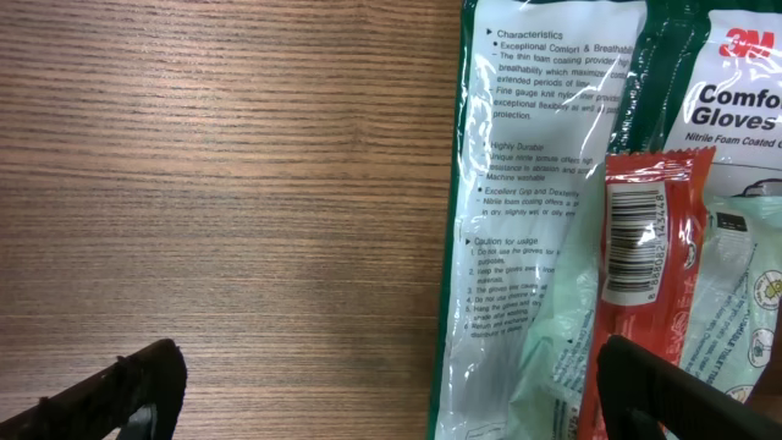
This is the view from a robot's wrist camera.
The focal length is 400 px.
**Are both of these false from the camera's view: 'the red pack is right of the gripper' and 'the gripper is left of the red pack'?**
no

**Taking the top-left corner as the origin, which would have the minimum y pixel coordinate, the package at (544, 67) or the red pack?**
the package

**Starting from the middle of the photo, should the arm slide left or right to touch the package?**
right

